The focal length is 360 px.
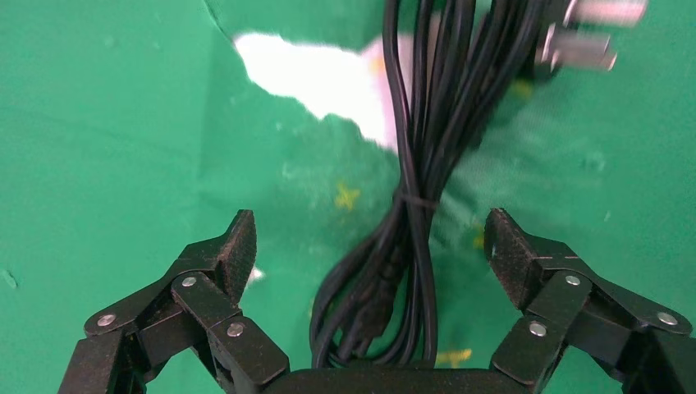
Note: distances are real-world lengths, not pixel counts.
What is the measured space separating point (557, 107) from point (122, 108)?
0.223 metres

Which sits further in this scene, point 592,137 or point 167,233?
point 167,233

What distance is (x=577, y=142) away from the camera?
0.472ft

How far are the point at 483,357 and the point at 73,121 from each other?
0.871ft

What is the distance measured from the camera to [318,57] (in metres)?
0.167

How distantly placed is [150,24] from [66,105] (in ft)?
0.256

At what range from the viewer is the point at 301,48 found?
16.9 cm

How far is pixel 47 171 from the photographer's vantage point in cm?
22.7

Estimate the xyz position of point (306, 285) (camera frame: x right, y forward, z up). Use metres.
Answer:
(-0.022, 0.188, -0.044)

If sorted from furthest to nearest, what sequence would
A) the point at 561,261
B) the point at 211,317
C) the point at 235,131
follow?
the point at 235,131 > the point at 561,261 > the point at 211,317

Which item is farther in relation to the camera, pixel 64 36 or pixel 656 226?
pixel 64 36

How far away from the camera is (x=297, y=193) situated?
7.14 inches

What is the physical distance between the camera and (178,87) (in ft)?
0.625

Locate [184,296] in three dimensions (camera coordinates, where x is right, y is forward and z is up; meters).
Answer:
(-0.047, 0.100, -0.027)

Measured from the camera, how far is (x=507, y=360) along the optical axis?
0.076 metres

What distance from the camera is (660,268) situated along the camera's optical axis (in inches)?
5.64

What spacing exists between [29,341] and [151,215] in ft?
0.510

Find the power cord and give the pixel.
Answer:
[418,205]
